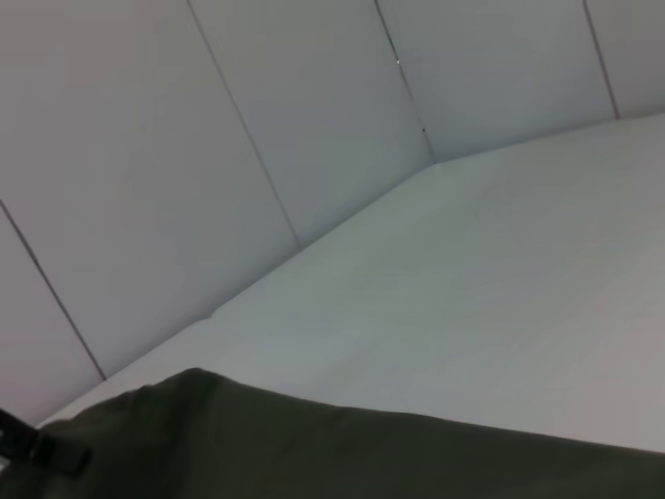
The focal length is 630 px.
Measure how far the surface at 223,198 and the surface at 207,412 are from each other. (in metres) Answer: 0.505
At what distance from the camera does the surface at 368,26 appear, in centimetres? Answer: 121.9
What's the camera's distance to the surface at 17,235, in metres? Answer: 0.808
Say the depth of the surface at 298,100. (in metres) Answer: 1.111
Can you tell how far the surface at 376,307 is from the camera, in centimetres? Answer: 68.3
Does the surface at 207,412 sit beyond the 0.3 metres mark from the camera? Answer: yes
